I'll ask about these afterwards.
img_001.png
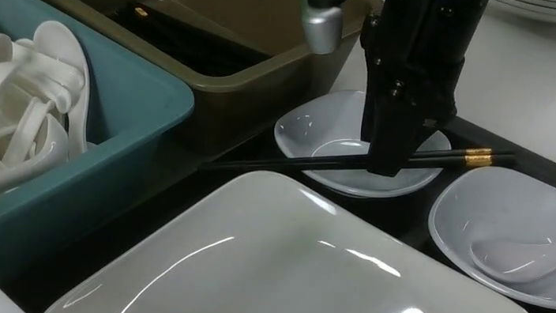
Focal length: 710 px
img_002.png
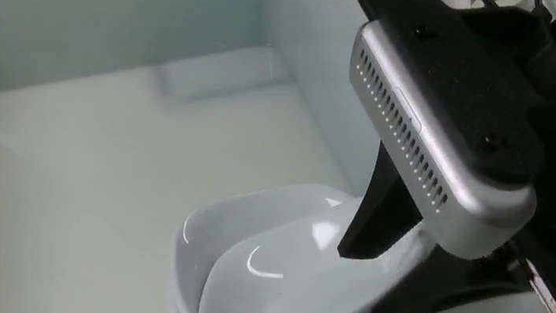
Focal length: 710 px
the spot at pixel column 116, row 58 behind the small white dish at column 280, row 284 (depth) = 293 millimetres.
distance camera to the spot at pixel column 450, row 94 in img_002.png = 237 millimetres.
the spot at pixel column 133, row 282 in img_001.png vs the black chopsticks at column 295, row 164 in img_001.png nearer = The spot at pixel column 133, row 282 in img_001.png.
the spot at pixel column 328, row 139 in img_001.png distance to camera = 606 millimetres.
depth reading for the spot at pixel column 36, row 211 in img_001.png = 406 millimetres.
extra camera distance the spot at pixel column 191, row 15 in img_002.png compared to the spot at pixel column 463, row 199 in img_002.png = 472 millimetres.
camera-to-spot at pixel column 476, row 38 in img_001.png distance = 832 millimetres.
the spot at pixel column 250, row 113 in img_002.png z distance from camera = 663 millimetres.
